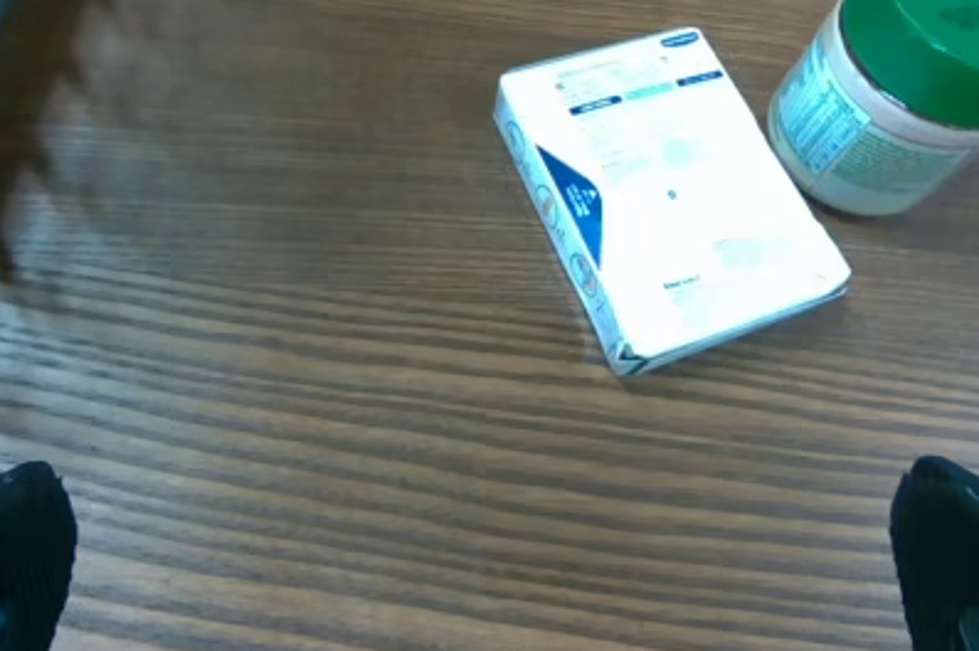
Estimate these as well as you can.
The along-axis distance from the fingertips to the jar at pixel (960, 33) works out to 5.9 in.
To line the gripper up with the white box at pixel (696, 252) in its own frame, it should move 2.5 in right and 1.8 in down.
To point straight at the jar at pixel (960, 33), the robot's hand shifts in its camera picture up.
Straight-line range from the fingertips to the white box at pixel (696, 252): 6.6 in.
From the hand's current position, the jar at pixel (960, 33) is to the right.
